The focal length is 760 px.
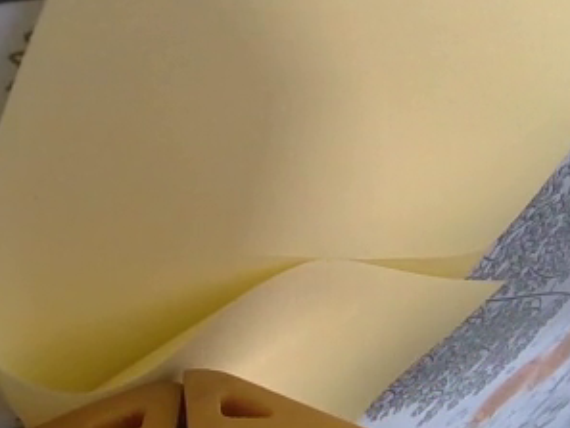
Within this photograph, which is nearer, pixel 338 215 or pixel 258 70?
pixel 258 70

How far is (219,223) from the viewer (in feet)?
0.250

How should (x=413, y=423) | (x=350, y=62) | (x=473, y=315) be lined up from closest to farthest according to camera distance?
1. (x=350, y=62)
2. (x=473, y=315)
3. (x=413, y=423)

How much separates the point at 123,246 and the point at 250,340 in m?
0.034

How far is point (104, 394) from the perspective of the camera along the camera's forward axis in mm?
82

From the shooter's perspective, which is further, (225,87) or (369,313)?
(369,313)

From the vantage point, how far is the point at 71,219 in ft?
0.200

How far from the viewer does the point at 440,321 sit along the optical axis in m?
0.155

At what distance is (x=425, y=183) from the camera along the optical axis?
10.5 centimetres

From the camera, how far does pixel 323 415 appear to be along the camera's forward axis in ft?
0.268

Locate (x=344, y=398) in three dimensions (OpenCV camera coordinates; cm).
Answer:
(1.0, 3.3, 14.5)

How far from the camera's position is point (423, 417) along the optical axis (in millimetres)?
201

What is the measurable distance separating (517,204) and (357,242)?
46 mm

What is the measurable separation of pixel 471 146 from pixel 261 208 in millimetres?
40

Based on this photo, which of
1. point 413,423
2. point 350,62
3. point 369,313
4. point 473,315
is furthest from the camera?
point 413,423

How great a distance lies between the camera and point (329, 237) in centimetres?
9.5

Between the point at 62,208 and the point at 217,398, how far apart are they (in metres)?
0.034

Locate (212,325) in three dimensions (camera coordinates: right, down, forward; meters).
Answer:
(-0.008, 0.013, 0.088)

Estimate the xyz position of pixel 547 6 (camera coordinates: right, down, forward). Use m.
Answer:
(0.032, -0.026, 0.096)

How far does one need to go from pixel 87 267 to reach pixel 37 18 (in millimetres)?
27

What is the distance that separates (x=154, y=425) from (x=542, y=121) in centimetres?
7.6

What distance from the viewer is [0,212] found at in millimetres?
55

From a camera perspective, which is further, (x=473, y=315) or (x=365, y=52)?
(x=473, y=315)
